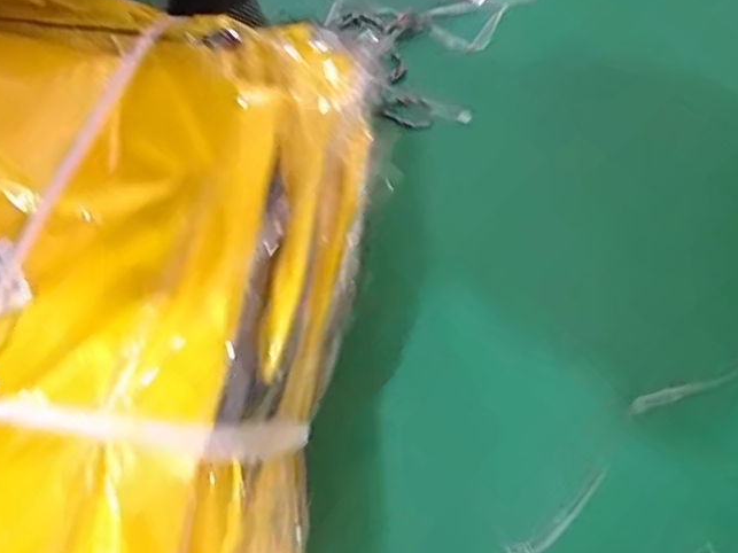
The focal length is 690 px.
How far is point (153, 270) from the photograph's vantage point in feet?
0.96

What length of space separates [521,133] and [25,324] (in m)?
0.42

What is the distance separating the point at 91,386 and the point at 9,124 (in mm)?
123

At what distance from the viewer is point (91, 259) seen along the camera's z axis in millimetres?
297

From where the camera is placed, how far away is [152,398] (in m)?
0.29

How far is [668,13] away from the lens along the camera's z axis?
1006mm

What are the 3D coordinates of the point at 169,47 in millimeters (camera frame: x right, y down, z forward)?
(-103, -118, 330)

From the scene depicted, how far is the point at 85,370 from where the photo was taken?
0.29 meters

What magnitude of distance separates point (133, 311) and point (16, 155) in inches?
3.59

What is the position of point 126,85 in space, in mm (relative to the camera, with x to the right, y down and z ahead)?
(-121, -95, 320)

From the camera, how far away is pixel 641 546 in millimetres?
487

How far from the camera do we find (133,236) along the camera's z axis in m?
0.30

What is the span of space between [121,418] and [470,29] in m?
0.42

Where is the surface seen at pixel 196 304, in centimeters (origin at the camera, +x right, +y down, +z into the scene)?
(-7.4, 1.0, 29.4)

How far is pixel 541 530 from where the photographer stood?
490 mm

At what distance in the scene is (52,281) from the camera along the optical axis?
0.30 meters
